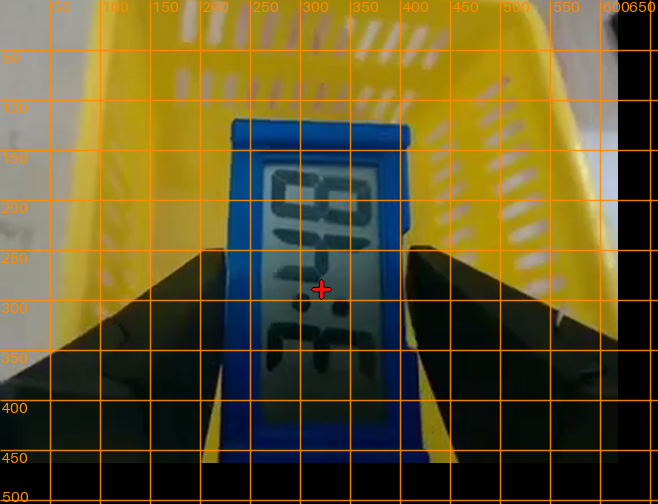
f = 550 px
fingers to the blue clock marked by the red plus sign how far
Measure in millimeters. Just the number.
14
